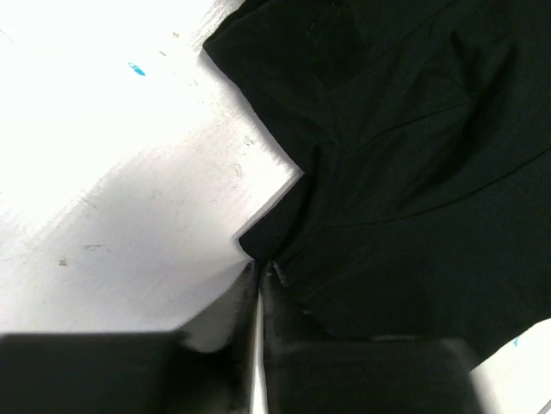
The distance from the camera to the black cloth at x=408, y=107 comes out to 14 cm.
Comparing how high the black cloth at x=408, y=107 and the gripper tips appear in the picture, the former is higher.
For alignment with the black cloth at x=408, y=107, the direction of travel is right.
